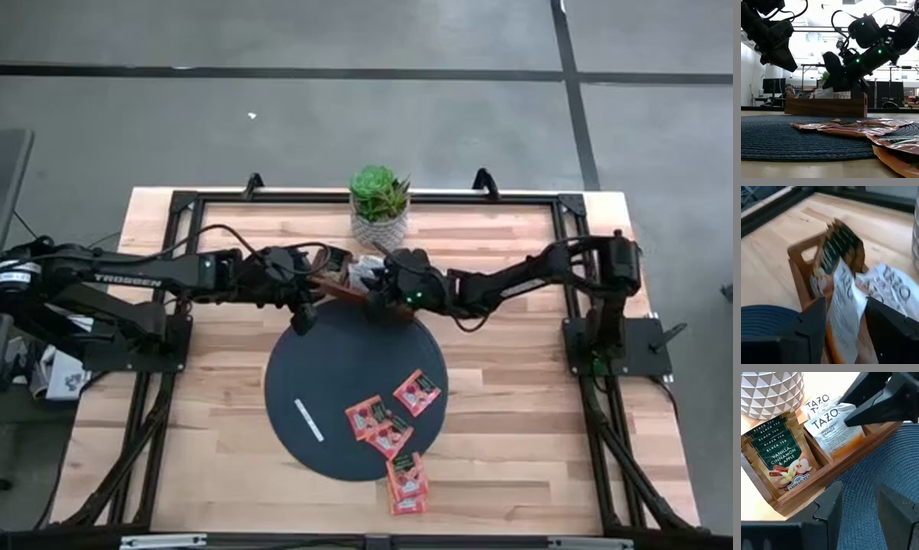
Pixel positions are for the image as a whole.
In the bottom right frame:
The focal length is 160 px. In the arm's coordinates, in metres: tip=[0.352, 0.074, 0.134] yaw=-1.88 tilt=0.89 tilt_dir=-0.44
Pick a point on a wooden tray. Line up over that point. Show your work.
Wooden tray: at (836, 461)
Going straight down, the gripper lands at: (840, 523)
Error right in the picture ~ -0.013 m
Error up in the picture ~ 0.070 m
Picture right, in the arm's axes = (cos(yaw), sin(yaw)) = (cos(-1.88), sin(-1.88)) = (-0.304, -0.953)
Picture up, in the arm's axes = (-sin(yaw), cos(yaw)) = (0.953, -0.304)
Move = error right * picture right + error up * picture up = -0.013 * (-0.304, -0.953) + 0.070 * (0.953, -0.304) = (0.071, -0.009) m
Goal = tip + move = (0.352, 0.074) + (0.071, -0.009) = (0.423, 0.065) m
Length of the move = sqrt(0.071**2 + (-0.009)**2) = 0.072 m
Lined up before moving (within 0.02 m)? 0.072 >= 0.02, so no
